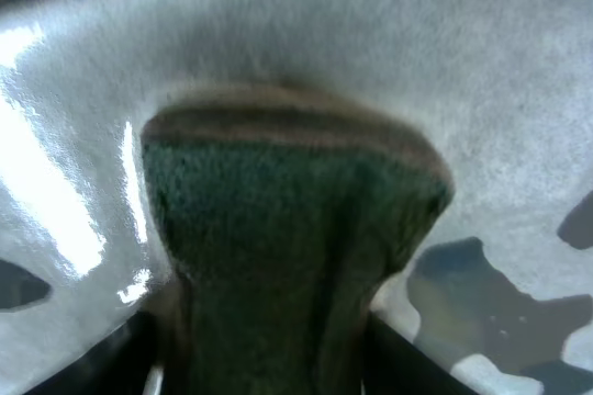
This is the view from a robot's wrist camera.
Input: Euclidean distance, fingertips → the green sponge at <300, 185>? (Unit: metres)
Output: 0.048
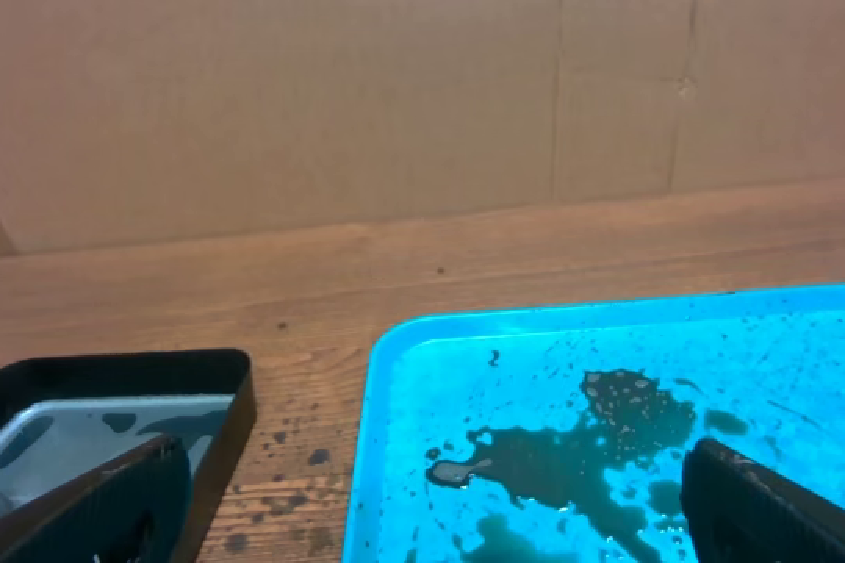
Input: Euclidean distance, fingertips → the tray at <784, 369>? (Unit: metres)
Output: 0.335
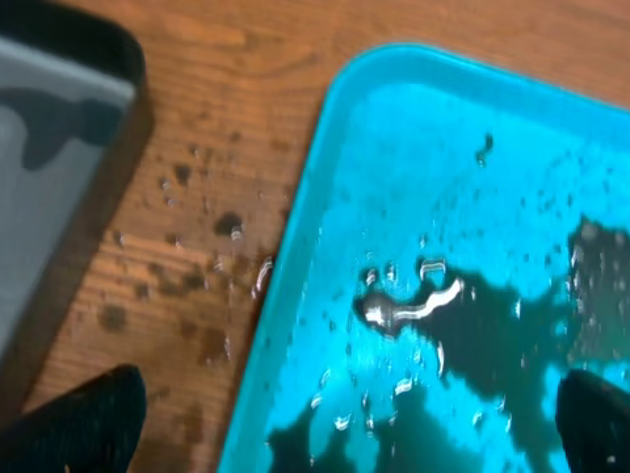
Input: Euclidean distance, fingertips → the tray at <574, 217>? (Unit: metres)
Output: 0.184
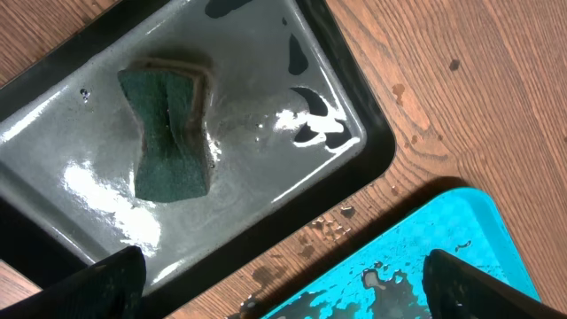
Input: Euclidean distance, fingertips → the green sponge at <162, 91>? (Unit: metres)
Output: 0.136
